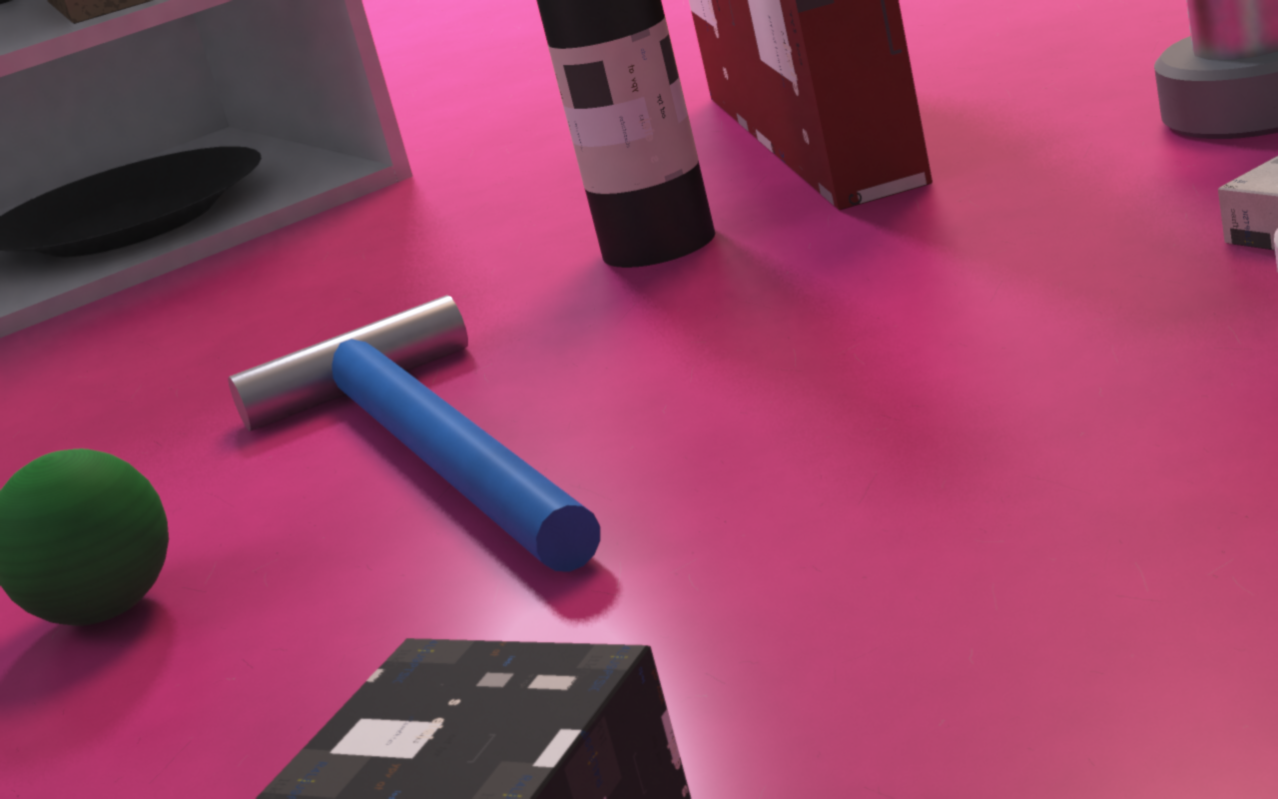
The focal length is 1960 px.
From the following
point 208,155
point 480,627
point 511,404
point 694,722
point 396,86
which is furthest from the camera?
point 396,86

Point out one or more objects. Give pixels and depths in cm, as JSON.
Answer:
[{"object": "plate", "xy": [125, 203], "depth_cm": 132.3}, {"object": "ball", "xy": [80, 536], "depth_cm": 71.0}]

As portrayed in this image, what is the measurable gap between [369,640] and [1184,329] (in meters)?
0.335

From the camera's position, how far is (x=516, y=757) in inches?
18.15

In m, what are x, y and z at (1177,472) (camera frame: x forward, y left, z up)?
(0.655, -0.180, -0.025)

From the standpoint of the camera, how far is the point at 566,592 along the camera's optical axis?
2.230ft

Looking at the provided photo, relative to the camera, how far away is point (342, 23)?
1236 mm

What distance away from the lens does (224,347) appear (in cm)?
102.9

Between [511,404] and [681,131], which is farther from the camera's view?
[681,131]

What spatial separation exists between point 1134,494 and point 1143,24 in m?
0.616

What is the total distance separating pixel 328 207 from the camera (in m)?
1.242

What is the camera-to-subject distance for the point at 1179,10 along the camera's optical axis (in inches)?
47.20

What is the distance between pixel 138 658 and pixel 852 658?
273mm

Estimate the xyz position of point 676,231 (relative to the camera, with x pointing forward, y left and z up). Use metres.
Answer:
(0.983, -0.019, 0.084)

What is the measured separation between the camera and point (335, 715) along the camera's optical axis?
50.0cm

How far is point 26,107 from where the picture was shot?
1.412 metres

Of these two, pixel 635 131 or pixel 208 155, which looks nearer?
pixel 635 131

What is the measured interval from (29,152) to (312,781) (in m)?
1.050
